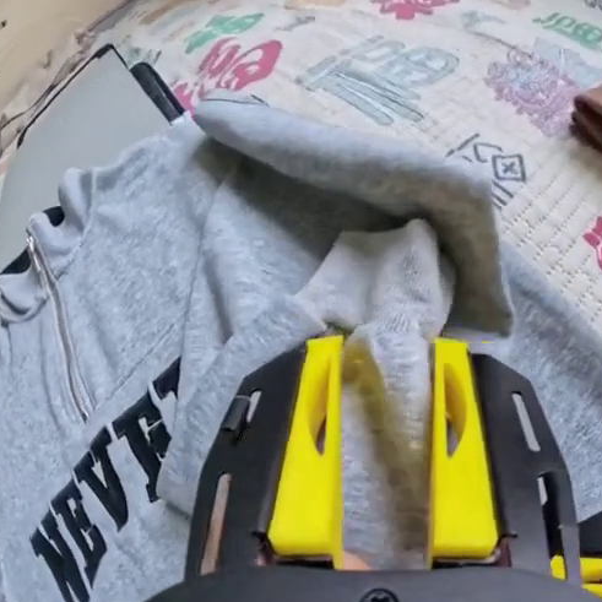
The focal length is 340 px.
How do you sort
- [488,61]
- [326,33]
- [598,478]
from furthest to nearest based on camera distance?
[326,33] > [488,61] > [598,478]

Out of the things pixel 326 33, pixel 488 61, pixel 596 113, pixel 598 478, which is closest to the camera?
pixel 598 478

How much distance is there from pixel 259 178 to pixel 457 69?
31.6 centimetres

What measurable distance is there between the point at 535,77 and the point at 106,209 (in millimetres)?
625

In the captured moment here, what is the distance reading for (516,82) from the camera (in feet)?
1.138

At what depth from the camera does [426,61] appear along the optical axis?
415 millimetres

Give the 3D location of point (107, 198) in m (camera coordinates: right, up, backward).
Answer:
(-0.295, 0.154, -0.478)

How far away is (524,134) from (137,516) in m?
0.579

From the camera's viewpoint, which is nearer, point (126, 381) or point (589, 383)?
point (589, 383)

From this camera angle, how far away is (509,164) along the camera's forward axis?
30.4 centimetres

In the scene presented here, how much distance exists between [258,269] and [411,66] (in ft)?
1.223

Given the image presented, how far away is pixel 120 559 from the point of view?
28.4 cm

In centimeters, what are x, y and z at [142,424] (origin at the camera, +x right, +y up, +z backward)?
(-16.1, -11.6, -31.7)

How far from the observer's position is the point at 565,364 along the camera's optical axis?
0.702ft

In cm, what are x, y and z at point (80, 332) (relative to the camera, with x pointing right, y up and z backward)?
(-29.0, -3.3, -41.0)

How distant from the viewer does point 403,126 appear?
1.217 feet

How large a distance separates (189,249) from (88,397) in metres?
0.209

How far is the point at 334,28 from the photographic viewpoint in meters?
0.534

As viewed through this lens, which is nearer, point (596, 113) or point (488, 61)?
point (596, 113)

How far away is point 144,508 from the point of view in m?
0.287

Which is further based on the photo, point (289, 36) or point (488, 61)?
point (289, 36)

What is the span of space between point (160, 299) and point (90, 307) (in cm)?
14.6

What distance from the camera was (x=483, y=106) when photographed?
0.347 meters
